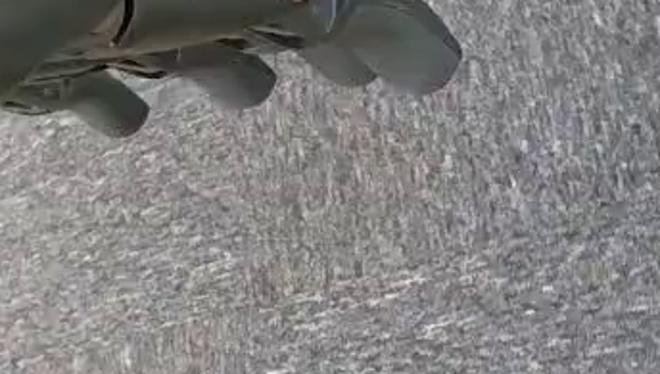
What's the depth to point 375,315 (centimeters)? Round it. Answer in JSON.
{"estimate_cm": 67}
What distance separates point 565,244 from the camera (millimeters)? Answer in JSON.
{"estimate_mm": 607}
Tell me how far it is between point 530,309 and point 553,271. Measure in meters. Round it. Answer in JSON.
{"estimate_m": 0.03}
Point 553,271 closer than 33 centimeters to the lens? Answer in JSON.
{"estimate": false}
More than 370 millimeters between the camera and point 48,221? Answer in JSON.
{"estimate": true}
